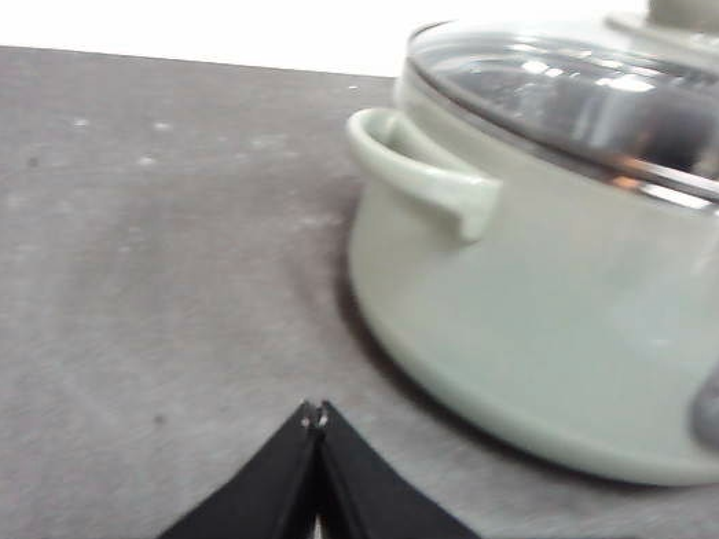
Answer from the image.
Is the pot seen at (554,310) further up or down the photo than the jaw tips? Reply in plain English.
The pot seen at (554,310) is further up in the photo.
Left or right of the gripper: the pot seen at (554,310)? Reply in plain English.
For alignment with the pot seen at (554,310), the direction of travel is right.
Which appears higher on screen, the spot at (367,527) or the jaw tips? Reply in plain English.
The jaw tips are higher in the frame.
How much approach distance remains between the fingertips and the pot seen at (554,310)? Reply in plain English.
Only counting the approach direction, the pot seen at (554,310) is forward of the fingertip plane by 9.5 cm.
